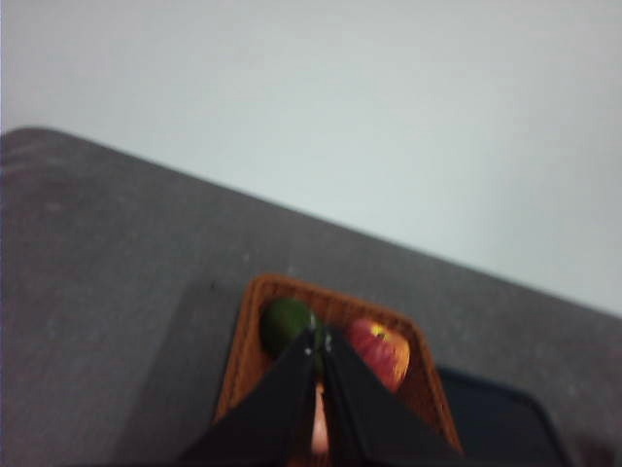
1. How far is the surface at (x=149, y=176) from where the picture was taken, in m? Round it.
Approximately 0.68 metres.
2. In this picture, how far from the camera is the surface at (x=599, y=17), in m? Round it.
The surface at (x=599, y=17) sits about 0.64 metres away.
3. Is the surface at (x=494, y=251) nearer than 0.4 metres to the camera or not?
no
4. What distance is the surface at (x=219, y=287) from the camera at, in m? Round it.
Around 0.52 metres.
